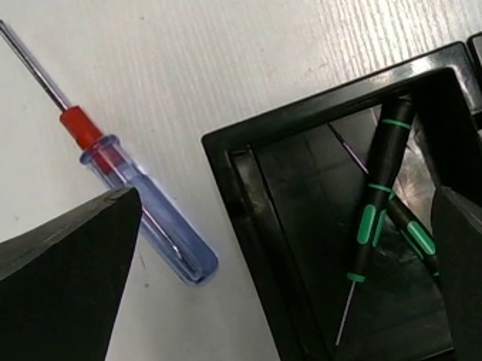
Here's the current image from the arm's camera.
With a dark bar growing down from the image's top, would the green screwdriver @ (397, 112) stay uncovered longer than the thin screwdriver @ (167, 229)?
Answer:
no
Which side should I shove the thin screwdriver @ (167, 229) from, right or left, so it slides out of the frame across the closer side edge?
Answer:
right
If something were placed exactly halfway between the green screwdriver @ (397, 112) and the thin screwdriver @ (167, 229), would it appear to the left of the green screwdriver @ (397, 112)?
Answer:
yes
Would a line sliding down from the top of the photo reach the green screwdriver @ (397, 112) before the thin screwdriver @ (167, 229)?
Answer:
yes
